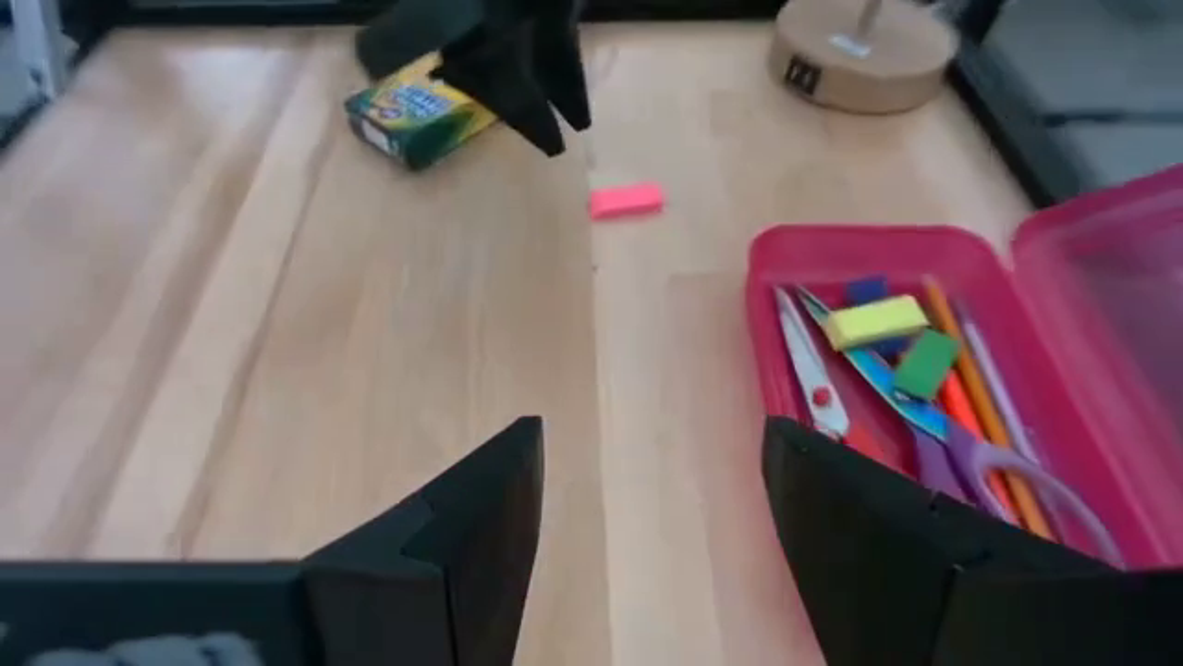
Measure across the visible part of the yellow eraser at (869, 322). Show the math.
Physical size ≈ 5.0 cm
Edge pixels: (827, 333), (921, 311)
Apparent size = √((921 - 827)² + (333 - 311)²) = 97 px
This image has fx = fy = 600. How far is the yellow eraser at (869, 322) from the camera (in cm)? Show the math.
Depth = focal length × physical size / apparent size = 600 × 5.0 / 97 = 30.9 cm
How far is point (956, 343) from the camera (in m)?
0.312
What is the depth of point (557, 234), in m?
0.385
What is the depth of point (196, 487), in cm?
28.5
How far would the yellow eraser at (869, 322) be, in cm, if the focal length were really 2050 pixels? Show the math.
Depth = focal length × physical size / apparent size = 2050 × 5.0 / 97 = 105.7 cm
